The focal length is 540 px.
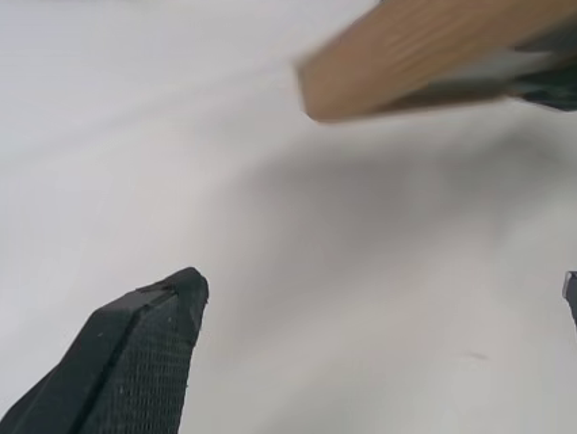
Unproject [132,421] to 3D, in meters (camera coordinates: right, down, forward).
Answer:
(-0.021, 0.027, 0.072)

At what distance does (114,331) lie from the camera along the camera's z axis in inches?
2.91

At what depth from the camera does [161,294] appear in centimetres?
8.7

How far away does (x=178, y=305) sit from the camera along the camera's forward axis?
3.64 inches

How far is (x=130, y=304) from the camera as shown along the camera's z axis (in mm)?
81

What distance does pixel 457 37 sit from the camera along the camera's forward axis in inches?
4.86

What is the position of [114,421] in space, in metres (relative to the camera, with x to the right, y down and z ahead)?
(-0.022, 0.025, 0.067)

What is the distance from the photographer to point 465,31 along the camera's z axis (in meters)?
0.121

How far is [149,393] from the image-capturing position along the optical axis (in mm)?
79

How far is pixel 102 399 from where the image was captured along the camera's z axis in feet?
0.212

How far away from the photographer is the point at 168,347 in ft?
0.289
